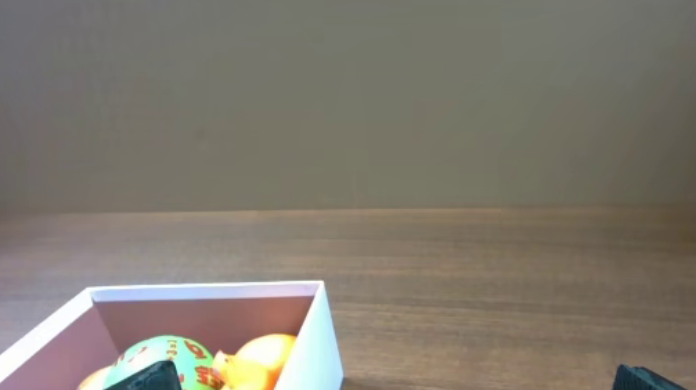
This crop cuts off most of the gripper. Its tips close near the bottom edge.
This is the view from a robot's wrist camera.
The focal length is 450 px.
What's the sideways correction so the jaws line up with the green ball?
left: 144 mm
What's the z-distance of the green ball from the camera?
272 mm
